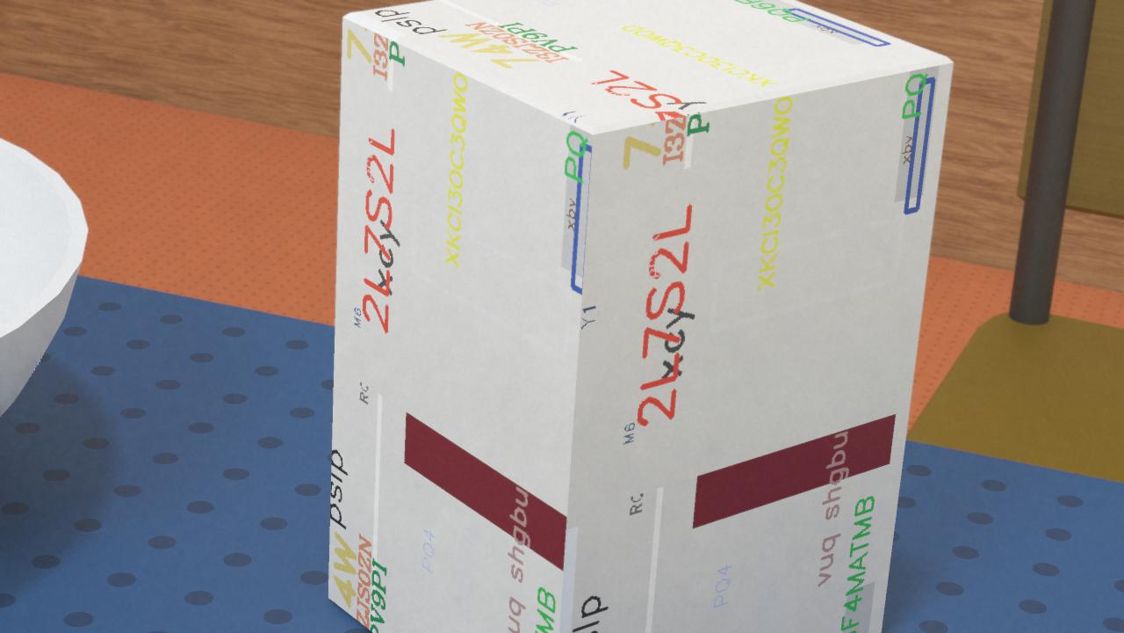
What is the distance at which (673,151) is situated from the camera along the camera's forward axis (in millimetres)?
373

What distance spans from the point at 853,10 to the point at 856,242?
104.12 inches

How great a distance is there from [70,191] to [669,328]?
152 millimetres

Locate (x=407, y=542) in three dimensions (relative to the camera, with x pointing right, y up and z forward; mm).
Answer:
(-27, -39, 426)

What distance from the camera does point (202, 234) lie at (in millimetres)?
3001

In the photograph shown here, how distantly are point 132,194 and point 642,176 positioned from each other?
2797mm

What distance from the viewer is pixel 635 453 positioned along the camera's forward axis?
15.39 inches

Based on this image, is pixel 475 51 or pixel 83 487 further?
pixel 83 487

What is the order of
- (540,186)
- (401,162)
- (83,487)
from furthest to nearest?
1. (83,487)
2. (401,162)
3. (540,186)

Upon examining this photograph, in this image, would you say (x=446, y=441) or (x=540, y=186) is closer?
(x=540, y=186)

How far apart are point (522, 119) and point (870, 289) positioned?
0.074 metres

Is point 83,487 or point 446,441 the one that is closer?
point 446,441

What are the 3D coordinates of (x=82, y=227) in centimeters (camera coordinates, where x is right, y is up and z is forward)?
(-9.0, 1.7, 46.8)

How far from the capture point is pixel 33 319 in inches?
16.92

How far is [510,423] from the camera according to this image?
393 millimetres

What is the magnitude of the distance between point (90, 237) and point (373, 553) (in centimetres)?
259.2

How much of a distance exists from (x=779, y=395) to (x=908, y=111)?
2.01 inches

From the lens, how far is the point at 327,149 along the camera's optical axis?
3.306 meters

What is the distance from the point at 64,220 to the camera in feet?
1.558

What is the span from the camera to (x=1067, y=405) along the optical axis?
158.0 cm

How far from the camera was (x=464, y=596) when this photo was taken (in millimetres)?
415

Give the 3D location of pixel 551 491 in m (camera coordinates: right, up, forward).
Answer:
(-0.002, -0.027, 0.388)

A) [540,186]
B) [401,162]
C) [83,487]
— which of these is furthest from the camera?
[83,487]
